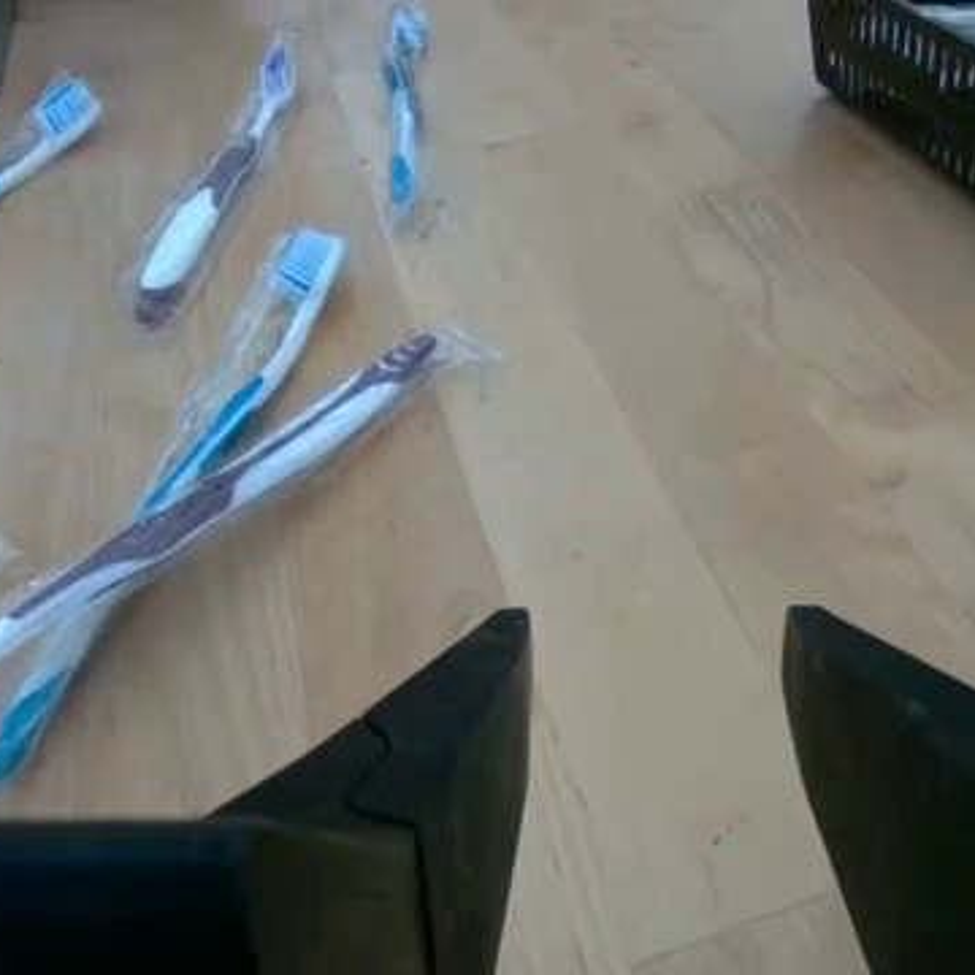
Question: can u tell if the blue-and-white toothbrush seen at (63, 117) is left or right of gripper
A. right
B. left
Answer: B

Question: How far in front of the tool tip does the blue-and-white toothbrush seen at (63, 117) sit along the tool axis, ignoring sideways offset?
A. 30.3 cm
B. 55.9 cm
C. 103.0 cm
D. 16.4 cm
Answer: A

